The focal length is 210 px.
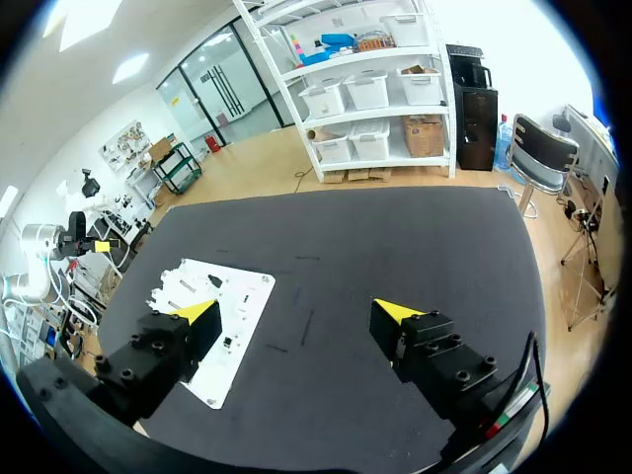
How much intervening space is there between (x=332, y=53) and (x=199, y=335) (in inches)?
57.97

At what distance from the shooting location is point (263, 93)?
267.6cm

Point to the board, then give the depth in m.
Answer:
(242, 320), 0.312 m

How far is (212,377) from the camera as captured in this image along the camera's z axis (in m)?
0.25

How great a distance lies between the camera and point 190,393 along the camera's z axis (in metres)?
0.24

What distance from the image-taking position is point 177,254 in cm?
53.7

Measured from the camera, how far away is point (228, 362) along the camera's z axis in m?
0.27

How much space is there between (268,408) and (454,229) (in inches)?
15.61

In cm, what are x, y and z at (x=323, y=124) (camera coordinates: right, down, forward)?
(13.0, -72.8, 130.4)

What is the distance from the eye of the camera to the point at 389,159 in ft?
4.44

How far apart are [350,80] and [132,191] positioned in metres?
3.90

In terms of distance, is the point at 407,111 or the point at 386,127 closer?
the point at 407,111

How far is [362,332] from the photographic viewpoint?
24.6cm

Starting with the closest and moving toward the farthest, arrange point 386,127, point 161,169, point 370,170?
point 386,127 < point 370,170 < point 161,169

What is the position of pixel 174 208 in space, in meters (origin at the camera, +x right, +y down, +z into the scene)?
(-0.568, -0.096, 0.785)

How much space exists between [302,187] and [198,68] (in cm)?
300.6

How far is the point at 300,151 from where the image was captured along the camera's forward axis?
7.291 ft

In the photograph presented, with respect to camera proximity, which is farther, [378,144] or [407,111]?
[378,144]
